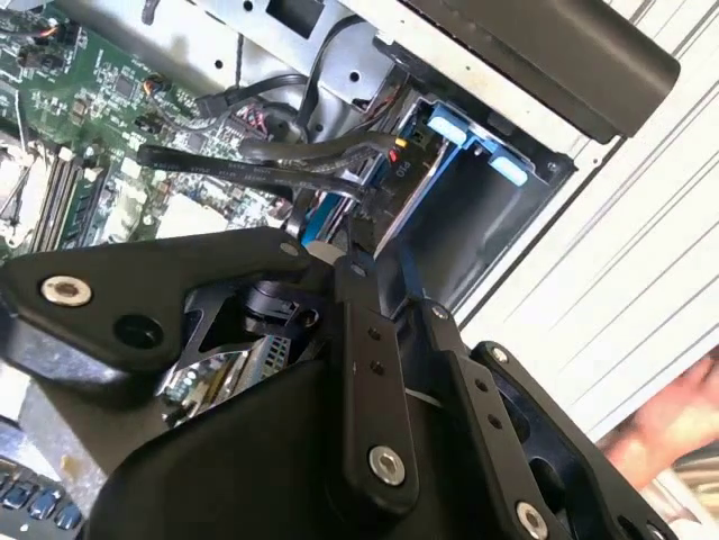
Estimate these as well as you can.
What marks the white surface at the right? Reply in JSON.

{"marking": "thin dark parallel lines"}

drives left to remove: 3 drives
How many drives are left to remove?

3 drives

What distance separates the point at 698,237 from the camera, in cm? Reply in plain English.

Somewhere near 35.2 cm.

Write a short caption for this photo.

A black robotic gripper reaches into an open computer case with a green circuit board and black cables.

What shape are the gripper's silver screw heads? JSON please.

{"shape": "round"}

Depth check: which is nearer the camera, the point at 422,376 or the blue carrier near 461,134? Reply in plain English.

The point at 422,376.

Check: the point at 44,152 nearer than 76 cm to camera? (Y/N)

Y.

